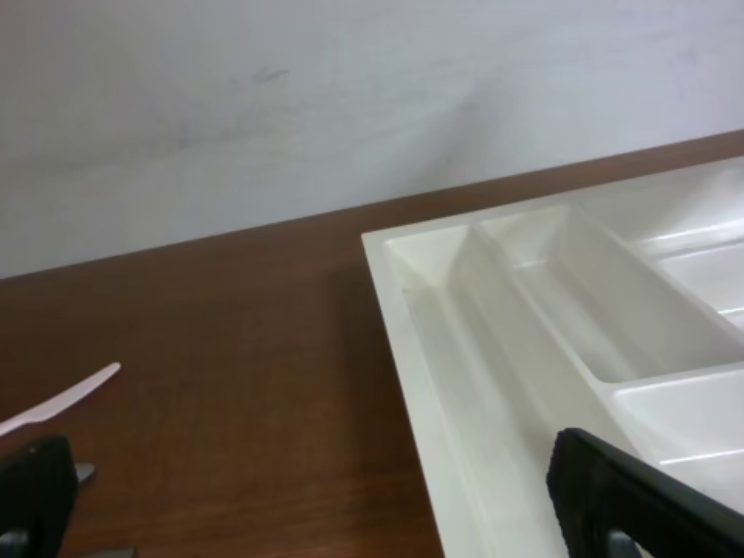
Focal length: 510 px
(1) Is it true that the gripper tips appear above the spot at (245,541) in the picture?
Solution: Yes.
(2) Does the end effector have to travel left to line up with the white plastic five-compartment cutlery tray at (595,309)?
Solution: no
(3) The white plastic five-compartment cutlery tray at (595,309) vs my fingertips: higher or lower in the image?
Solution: In the image, the white plastic five-compartment cutlery tray at (595,309) appears higher than the fingertips.
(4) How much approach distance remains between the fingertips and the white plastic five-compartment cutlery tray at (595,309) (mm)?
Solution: About 247 mm along the axis.
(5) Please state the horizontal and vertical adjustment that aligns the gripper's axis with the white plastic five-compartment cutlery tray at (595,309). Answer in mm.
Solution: Shift 203 mm right and 107 mm down.
